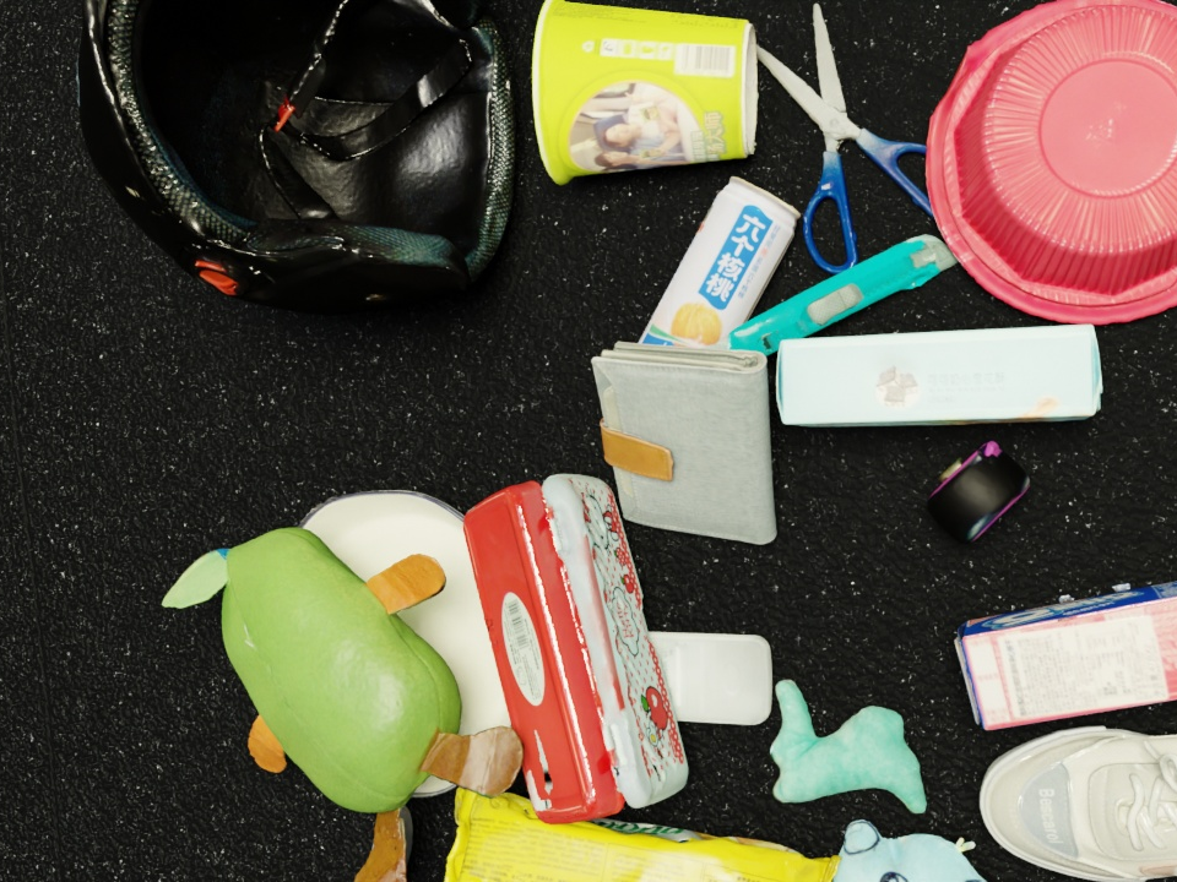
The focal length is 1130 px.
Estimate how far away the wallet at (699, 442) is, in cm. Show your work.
Edge pixels: (684, 347), (684, 533)
Physical size: about 11.1 cm
Apparent size = 533 - 347 = 186 px
Depth = focal length * physical size / apparent size = 1130 * 11.1 / 186 = 67.4 cm
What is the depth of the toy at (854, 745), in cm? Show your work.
Edge pixels: (769, 753), (914, 753)
Physical size: about 8.8 cm
Apparent size = 914 - 769 = 145 px
Depth = focal length * physical size / apparent size = 1130 * 8.8 / 145 = 68.6 cm
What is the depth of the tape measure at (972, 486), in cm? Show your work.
Edge pixels: (940, 526), (1011, 457)
Physical size: about 5.7 cm
Apparent size = sqrt((1011 - 940)^2 + (526 - 457)^2) = 99 px
Depth = focal length * physical size / apparent size = 1130 * 5.7 / 99 = 65.1 cm
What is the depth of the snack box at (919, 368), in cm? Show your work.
Edge pixels: (775, 385), (1101, 370)
Physical size: about 18.7 cm
Apparent size = sqrt((1101 - 775)^2 + (385 - 370)^2) = 326 px
Depth = focal length * physical size / apparent size = 1130 * 18.7 / 326 = 64.8 cm
